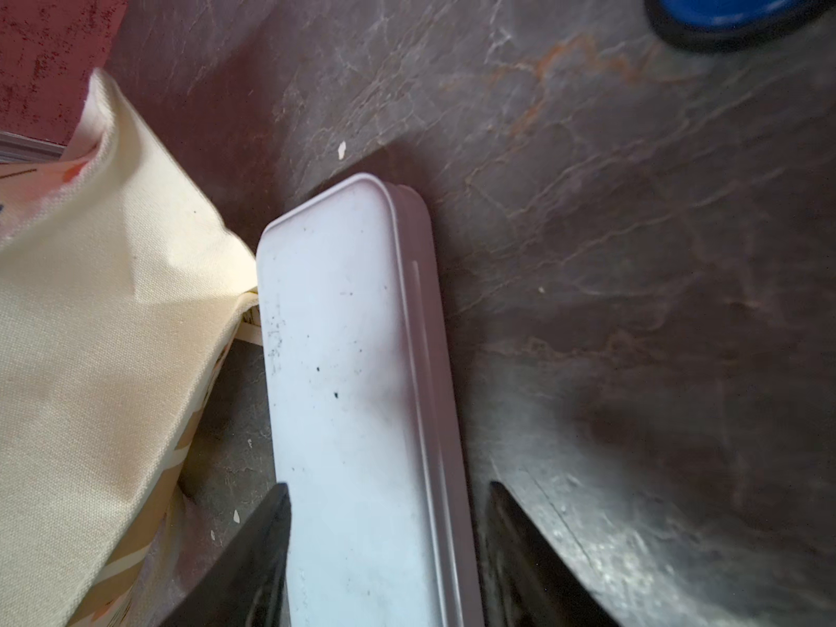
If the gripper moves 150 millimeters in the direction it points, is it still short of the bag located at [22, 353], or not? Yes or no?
no

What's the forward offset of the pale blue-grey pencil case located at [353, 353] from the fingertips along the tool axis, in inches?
1.7 inches

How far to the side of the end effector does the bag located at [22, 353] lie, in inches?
left 6.0 inches

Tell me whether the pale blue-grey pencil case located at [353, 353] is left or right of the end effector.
left

